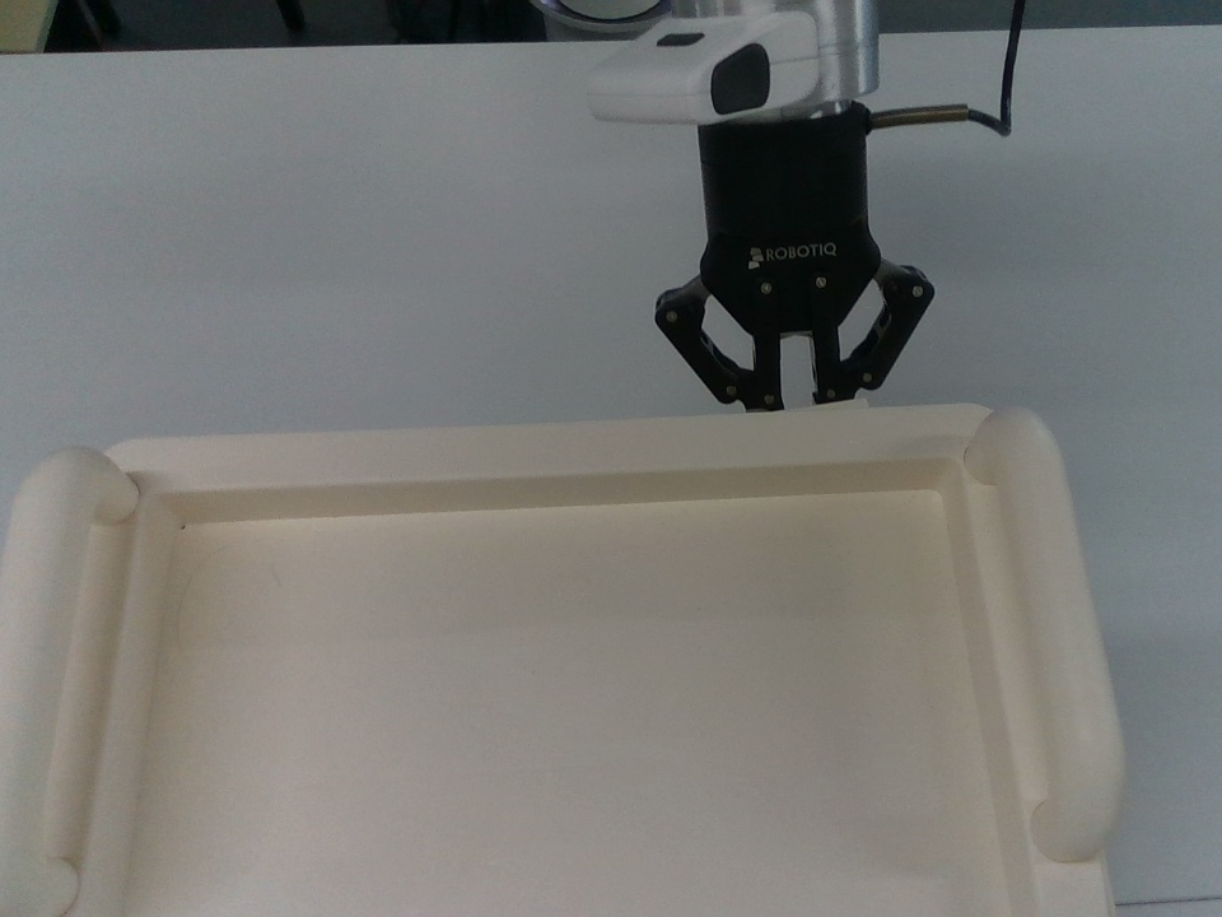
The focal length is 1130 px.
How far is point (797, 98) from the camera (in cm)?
47.4
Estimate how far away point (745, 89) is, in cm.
44.1
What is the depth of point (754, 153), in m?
0.479
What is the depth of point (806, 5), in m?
0.446
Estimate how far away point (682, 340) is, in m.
0.534
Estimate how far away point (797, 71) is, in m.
0.453
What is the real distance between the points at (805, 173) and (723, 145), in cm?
3.7
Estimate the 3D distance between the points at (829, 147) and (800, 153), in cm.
1.3
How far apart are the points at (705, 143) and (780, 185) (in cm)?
4.1
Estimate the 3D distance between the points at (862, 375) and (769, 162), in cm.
11.6
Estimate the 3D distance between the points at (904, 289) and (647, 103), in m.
0.156
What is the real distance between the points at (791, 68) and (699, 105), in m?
0.047
